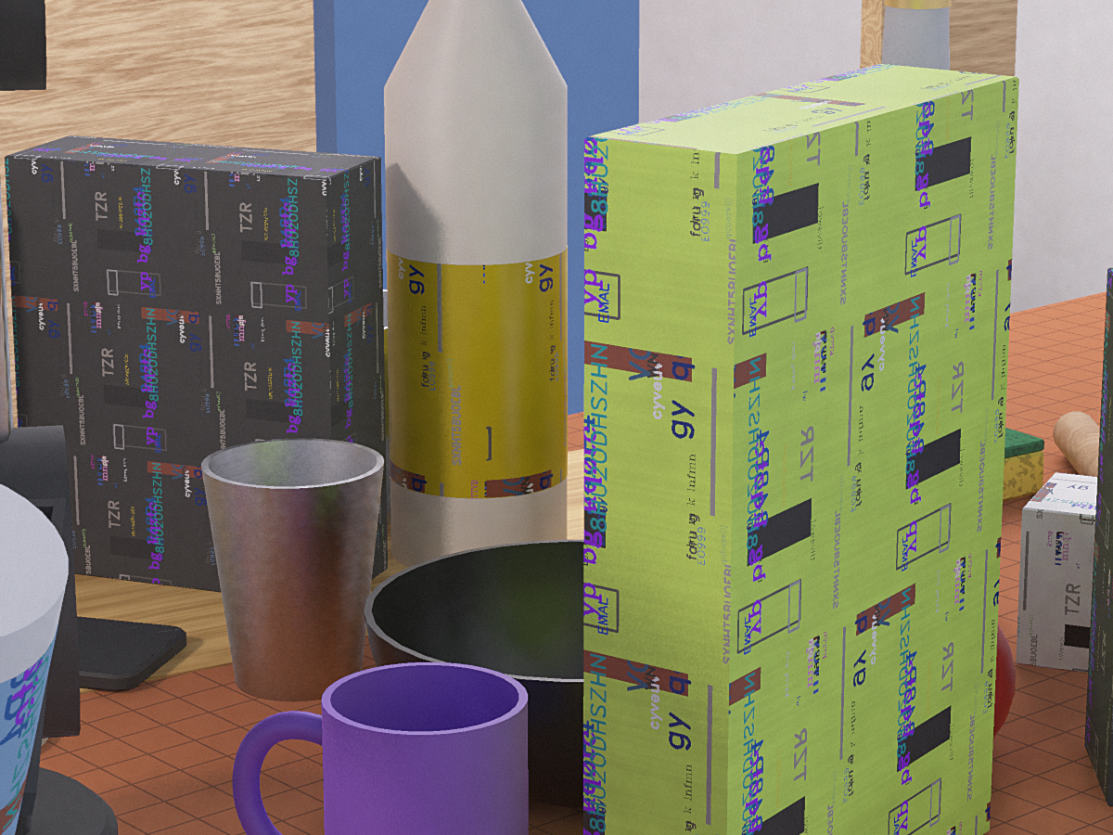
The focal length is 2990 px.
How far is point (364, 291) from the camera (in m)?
1.41
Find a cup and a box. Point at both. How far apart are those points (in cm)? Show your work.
Cup: at (294, 559), depth ~ 126.5 cm
Box: at (798, 458), depth ~ 98.4 cm
Difference in the image plane ~ 19.6 cm
Depth difference = 126.5 - 98.4 = 28.1 cm
Total distance = sqrt(difference in the image plane**2 + depth difference**2) = sqrt(19.6**2 + 28.1**2) = 34.3 cm
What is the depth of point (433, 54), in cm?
140.2
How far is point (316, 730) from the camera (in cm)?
105.4
